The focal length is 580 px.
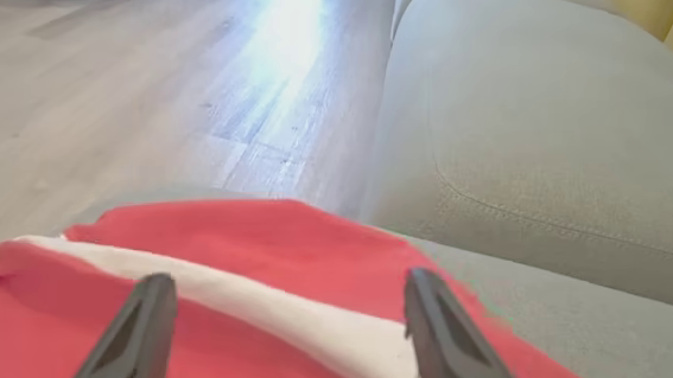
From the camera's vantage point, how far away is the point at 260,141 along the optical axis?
1.29m

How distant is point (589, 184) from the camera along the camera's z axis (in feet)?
1.92

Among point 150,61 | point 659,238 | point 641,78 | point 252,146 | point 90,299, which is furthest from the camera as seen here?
point 150,61

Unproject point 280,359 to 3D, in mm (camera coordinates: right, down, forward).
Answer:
(-14, 42, 140)

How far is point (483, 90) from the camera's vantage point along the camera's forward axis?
0.75 meters

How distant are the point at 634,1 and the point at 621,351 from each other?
1602 millimetres

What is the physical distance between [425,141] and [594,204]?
7.22 inches

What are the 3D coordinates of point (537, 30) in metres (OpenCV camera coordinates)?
(0.349, -0.277, 1.073)

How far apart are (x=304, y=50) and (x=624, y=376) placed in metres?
1.70

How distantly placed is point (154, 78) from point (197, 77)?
4.47 inches

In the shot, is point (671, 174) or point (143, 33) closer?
point (671, 174)

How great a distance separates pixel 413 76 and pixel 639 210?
1.320 ft

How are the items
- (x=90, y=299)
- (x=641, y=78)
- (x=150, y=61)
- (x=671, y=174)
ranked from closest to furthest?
(x=90, y=299) < (x=671, y=174) < (x=641, y=78) < (x=150, y=61)

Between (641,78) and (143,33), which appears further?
(143,33)

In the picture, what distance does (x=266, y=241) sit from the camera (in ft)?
0.72

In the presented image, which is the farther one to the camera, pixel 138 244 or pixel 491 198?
pixel 491 198

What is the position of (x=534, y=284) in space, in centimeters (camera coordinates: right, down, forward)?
(12.9, 6.3, 38.7)

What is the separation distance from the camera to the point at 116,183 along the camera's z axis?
1031 mm

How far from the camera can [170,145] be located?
1.20 meters

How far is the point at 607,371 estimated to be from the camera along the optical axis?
1.033 ft

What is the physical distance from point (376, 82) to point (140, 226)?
64.29 inches

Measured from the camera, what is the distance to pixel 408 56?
1.01 metres

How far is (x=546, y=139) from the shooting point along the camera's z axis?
25.23 inches
